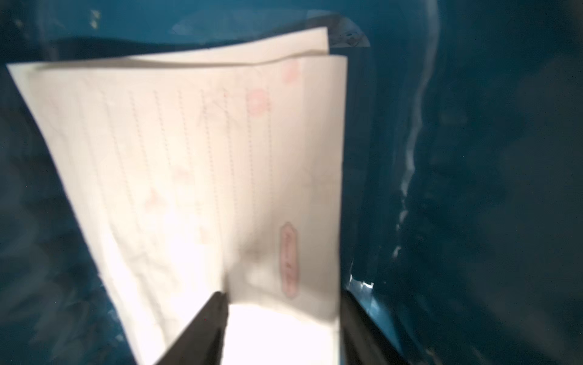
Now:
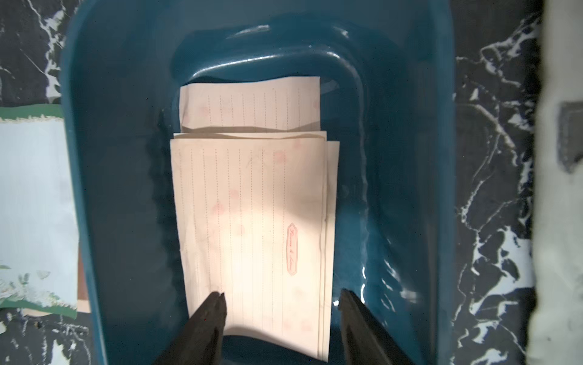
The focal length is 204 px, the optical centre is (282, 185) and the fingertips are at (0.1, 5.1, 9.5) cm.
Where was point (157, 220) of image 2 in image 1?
[38, 240]
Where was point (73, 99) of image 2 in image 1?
out of view
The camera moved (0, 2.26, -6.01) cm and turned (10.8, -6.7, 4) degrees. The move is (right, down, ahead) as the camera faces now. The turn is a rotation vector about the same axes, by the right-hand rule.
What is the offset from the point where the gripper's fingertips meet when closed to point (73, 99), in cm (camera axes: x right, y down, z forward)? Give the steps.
Match in image 1: out of view, so can't triangulate
Estimated depth ≈ 9.6 cm
Right of the camera ≈ -9.9 cm
Down from the camera ≈ -3.8 cm
Offset = (right, down, depth) - fingertips = (-9.9, -3.8, 9.6) - (0.1, 5.1, 9.5) = (-10.0, -8.9, 0.1) cm
If I closed now, would that point be between the fingertips? no
